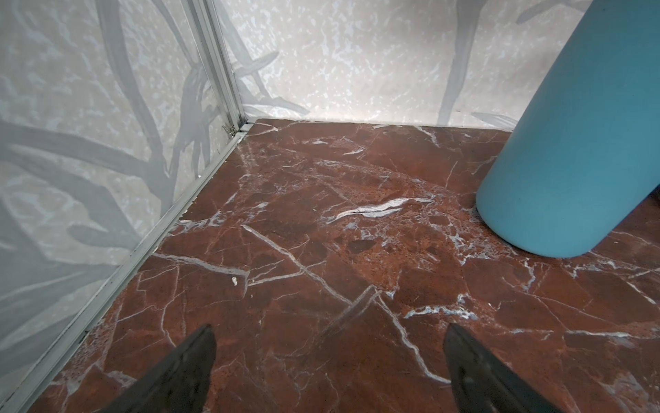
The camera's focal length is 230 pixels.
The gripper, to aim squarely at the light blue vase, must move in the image up.
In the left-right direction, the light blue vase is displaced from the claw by 176 millimeters right.
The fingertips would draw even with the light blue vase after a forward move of 95 millimeters.
